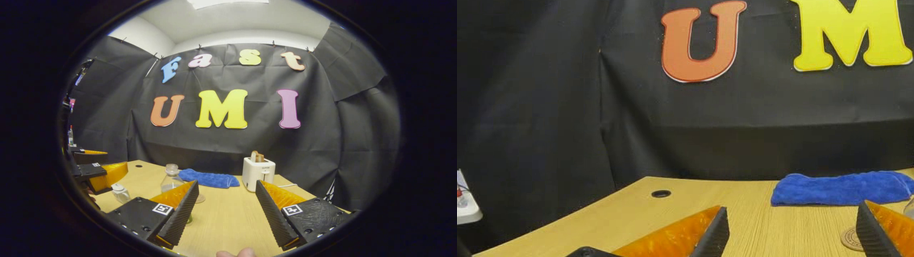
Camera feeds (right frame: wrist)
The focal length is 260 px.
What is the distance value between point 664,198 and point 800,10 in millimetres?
690

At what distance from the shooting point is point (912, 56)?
447 mm

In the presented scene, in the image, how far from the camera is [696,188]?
0.71 meters

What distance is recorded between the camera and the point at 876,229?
94 millimetres

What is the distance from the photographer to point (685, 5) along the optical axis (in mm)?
821

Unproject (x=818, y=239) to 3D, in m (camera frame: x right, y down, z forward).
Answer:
(0.195, 0.215, 0.346)

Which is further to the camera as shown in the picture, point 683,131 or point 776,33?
point 683,131

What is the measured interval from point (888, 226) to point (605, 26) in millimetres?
1081

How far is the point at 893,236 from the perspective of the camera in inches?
3.33

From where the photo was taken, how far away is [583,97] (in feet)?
2.97

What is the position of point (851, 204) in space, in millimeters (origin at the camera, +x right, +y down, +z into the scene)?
(315, 187, 420)

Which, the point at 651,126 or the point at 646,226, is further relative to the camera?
the point at 651,126

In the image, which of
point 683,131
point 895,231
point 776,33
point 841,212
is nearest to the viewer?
point 895,231

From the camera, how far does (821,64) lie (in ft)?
1.92

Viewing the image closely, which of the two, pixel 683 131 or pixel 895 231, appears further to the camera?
pixel 683 131

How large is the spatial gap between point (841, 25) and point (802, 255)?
0.63m

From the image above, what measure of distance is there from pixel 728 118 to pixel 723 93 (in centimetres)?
8.4

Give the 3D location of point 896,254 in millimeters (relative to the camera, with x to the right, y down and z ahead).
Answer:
(78, 65, 69)

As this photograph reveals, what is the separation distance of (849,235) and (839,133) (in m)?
0.35

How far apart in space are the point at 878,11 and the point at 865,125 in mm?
368

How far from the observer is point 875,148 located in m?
0.54

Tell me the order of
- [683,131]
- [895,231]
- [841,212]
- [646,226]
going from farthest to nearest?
[683,131], [646,226], [841,212], [895,231]

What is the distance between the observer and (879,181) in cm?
43.8
